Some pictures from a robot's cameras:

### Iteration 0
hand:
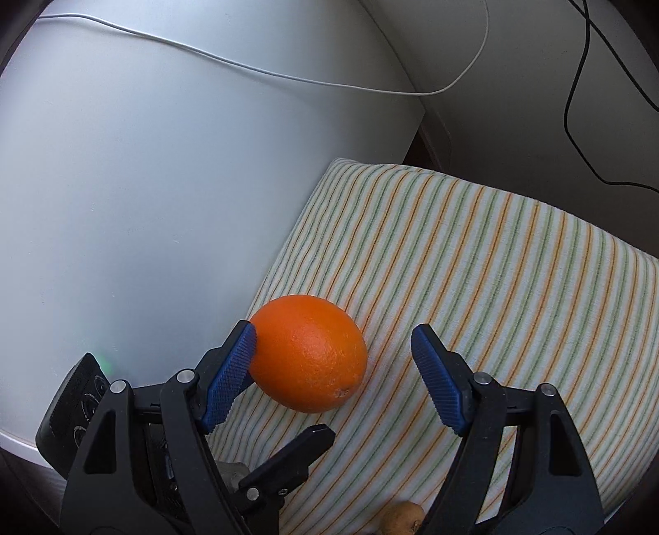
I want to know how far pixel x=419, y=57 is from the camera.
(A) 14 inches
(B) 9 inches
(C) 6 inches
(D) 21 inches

(B) 9 inches


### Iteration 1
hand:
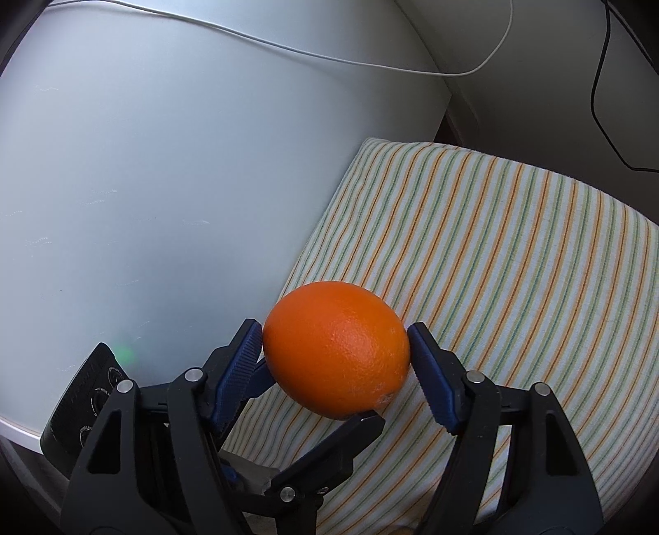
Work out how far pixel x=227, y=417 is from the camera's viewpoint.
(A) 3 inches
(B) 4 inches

(A) 3 inches

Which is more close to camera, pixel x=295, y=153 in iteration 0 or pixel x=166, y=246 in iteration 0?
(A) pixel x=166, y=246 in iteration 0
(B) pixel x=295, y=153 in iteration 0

(A) pixel x=166, y=246 in iteration 0

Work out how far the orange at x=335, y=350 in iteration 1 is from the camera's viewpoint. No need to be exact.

4 inches


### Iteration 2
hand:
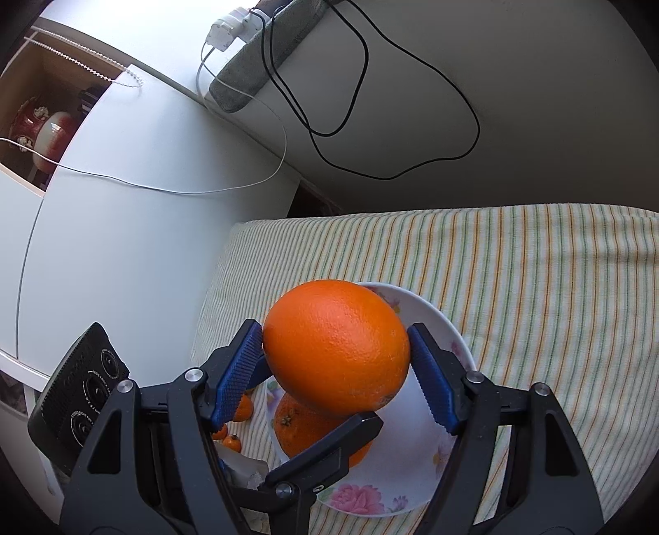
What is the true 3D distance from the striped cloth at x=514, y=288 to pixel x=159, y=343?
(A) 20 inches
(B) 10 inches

(A) 20 inches

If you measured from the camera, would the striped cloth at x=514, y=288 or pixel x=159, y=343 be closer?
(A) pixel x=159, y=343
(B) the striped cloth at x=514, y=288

(B) the striped cloth at x=514, y=288

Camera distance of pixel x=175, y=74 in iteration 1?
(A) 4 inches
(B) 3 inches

(A) 4 inches


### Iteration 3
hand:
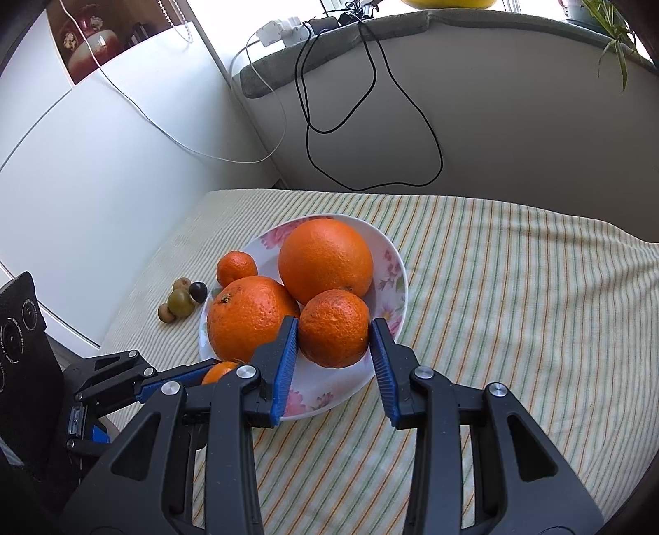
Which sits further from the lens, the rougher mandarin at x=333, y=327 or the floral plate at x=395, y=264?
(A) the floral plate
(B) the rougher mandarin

(A) the floral plate


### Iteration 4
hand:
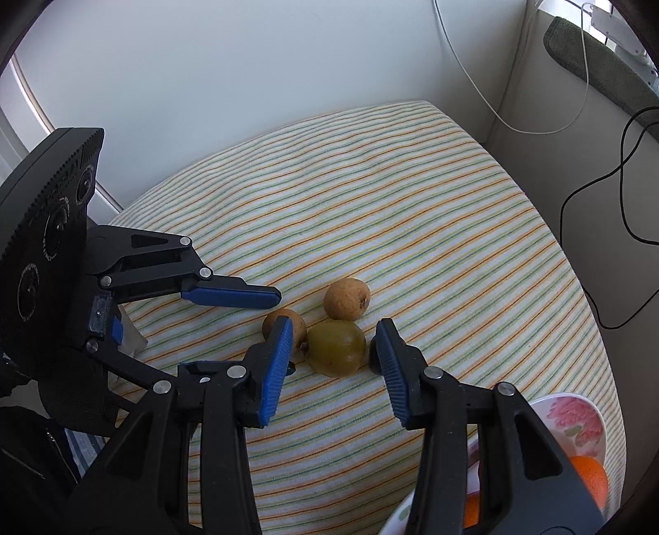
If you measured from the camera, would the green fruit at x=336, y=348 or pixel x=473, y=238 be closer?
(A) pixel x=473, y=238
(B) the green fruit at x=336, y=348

(B) the green fruit at x=336, y=348

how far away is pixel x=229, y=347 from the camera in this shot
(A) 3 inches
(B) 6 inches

(B) 6 inches

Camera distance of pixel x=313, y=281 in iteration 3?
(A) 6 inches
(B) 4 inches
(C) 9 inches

(A) 6 inches

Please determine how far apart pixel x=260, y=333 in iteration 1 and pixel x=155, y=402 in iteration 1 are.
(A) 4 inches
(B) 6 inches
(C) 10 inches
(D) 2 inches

(D) 2 inches

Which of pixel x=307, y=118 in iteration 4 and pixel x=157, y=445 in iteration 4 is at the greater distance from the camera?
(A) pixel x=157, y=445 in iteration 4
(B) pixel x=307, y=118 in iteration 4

(B) pixel x=307, y=118 in iteration 4

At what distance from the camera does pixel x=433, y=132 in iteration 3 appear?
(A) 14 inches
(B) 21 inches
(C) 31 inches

(A) 14 inches

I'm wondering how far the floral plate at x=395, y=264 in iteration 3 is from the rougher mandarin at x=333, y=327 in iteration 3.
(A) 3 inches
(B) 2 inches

(A) 3 inches

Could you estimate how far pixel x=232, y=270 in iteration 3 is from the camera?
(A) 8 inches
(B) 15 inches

(A) 8 inches

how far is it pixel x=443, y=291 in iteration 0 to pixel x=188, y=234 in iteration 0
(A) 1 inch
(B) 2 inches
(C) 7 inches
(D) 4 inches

(C) 7 inches

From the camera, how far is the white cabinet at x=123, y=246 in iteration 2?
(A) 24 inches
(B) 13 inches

(B) 13 inches

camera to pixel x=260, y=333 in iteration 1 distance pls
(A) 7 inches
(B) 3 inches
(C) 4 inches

(C) 4 inches

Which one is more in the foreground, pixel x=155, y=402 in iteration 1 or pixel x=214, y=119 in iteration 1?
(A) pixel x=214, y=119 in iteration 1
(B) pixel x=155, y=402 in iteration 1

(B) pixel x=155, y=402 in iteration 1

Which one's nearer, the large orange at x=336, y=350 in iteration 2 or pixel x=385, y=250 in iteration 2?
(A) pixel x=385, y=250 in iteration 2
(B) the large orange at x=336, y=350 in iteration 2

(B) the large orange at x=336, y=350 in iteration 2

